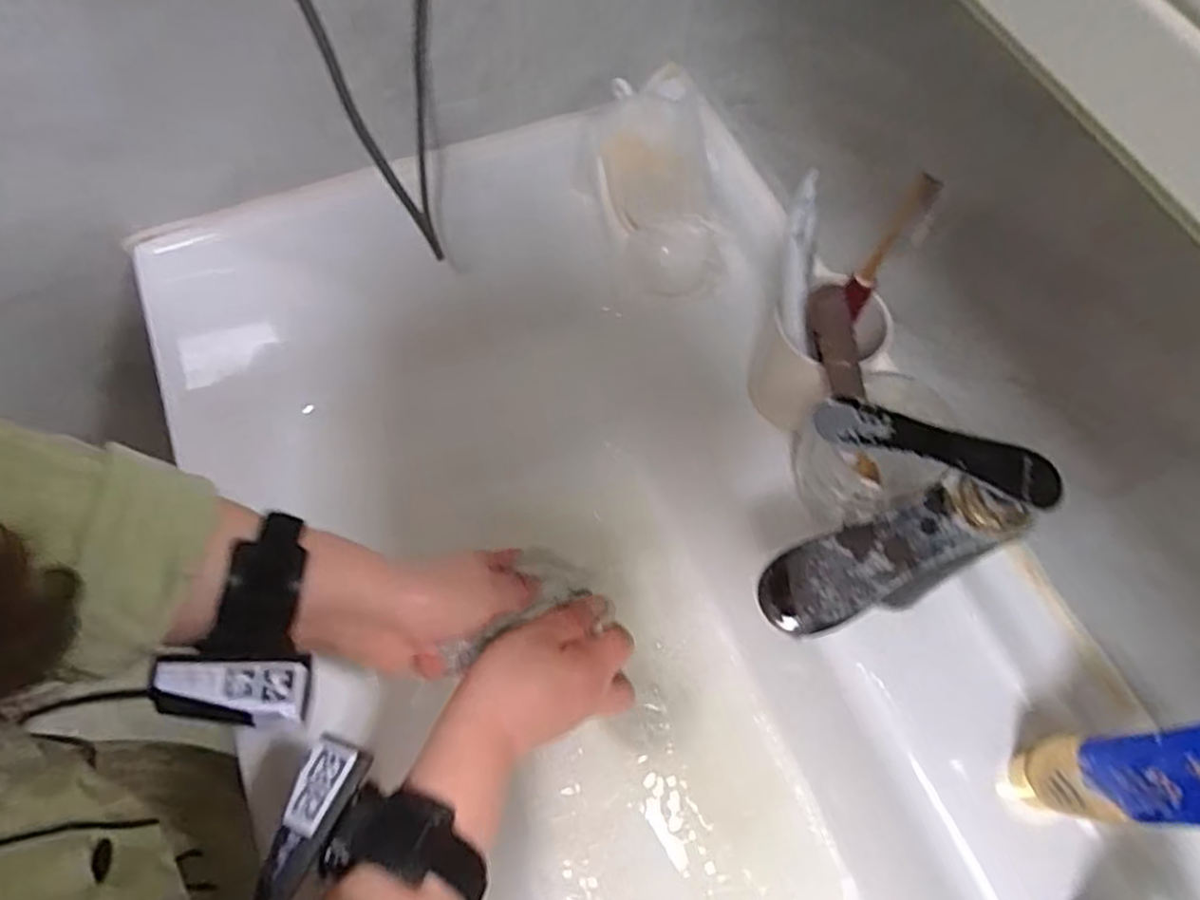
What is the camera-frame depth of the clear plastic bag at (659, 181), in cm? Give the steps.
Opposite edges: (658, 71), (696, 296)
Physical span across the line of sight ≈ 17.1 cm
Apparent span = √((696 - 658)² + (296 - 71)²) = 228 px
Focal length ≈ 710 px
Distance from the camera = focal length · physical span / apparent span = 710 · 17.1 / 228 = 53.3 cm
